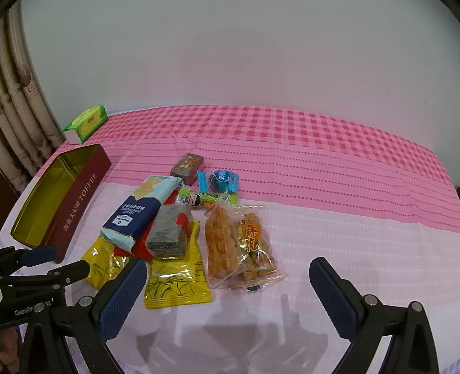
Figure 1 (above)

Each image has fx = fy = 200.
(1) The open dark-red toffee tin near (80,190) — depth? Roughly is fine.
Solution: 10 inches or so.
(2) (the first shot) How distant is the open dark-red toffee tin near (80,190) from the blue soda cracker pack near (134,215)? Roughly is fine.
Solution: I get 6 inches.
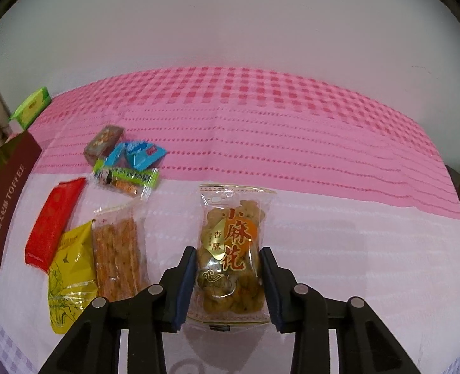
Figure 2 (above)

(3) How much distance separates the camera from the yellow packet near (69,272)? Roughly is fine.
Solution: Around 4 inches.
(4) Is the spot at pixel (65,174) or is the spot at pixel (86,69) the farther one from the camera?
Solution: The spot at pixel (86,69) is deeper.
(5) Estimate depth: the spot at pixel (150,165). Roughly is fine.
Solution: Close to 7 inches.
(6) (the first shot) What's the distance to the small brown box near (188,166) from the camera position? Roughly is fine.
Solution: Depth: 11 inches.
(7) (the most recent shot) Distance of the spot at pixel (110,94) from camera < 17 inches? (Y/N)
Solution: Y.
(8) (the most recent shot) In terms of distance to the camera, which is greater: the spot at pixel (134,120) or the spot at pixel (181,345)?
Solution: The spot at pixel (134,120) is further.
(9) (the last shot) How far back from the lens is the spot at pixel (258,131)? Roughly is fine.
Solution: Approximately 8 inches.
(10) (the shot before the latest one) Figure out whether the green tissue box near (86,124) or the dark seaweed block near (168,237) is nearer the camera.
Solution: The dark seaweed block is closer to the camera.
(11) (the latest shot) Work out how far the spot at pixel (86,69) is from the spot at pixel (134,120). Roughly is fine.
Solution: That's roughly 13 inches.
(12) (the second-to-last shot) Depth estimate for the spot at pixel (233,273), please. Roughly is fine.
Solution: It's about 6 inches away.
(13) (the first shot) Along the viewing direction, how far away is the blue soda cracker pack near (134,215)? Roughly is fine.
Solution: The camera is 8 inches from the blue soda cracker pack near (134,215).
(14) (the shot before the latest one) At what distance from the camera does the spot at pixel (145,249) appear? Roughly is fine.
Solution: I'd estimate 7 inches.
